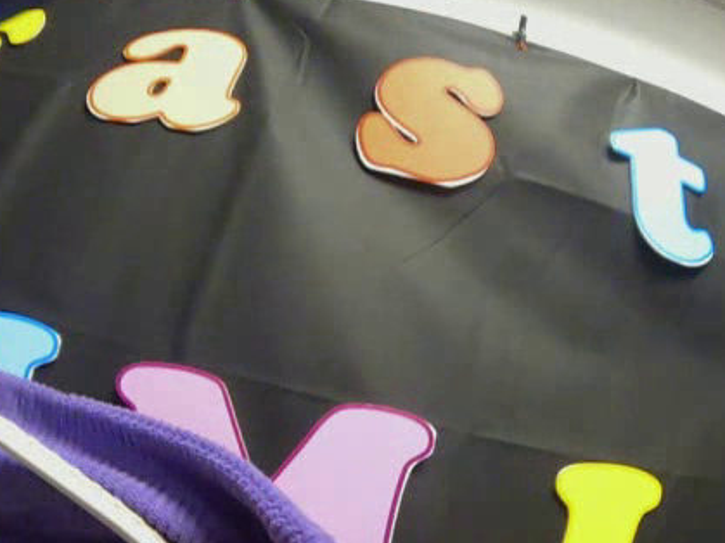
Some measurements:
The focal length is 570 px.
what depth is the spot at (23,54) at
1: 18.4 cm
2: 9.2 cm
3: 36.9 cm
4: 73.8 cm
4: 73.8 cm
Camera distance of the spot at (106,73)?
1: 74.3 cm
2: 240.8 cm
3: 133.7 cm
1: 74.3 cm
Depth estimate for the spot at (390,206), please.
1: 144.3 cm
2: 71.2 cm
2: 71.2 cm
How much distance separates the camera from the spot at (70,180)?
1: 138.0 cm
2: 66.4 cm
2: 66.4 cm
